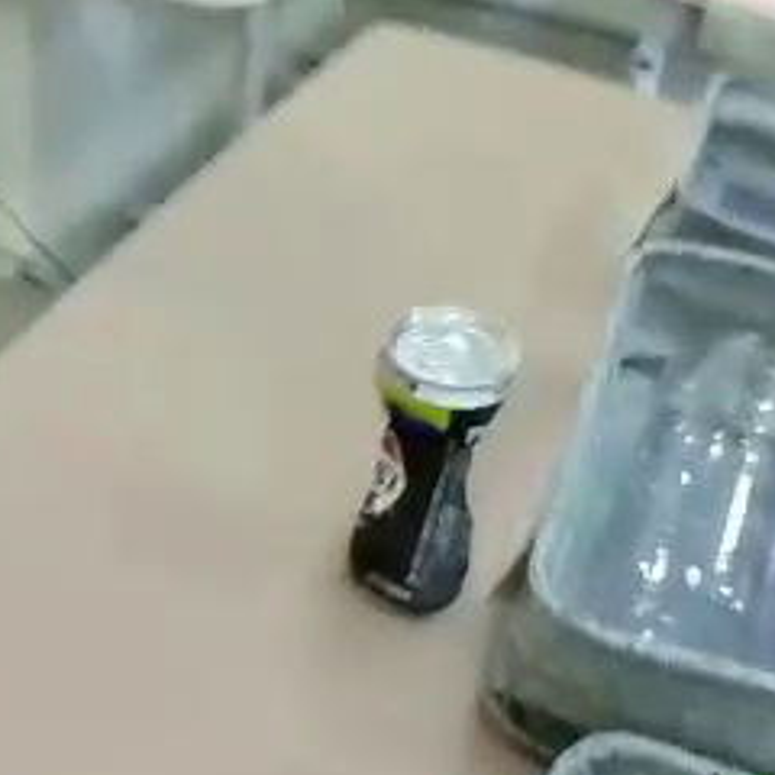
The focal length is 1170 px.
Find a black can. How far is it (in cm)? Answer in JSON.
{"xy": [444, 366], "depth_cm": 44.8}
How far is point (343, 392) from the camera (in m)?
0.633
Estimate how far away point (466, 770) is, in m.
0.469
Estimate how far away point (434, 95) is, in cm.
91.7
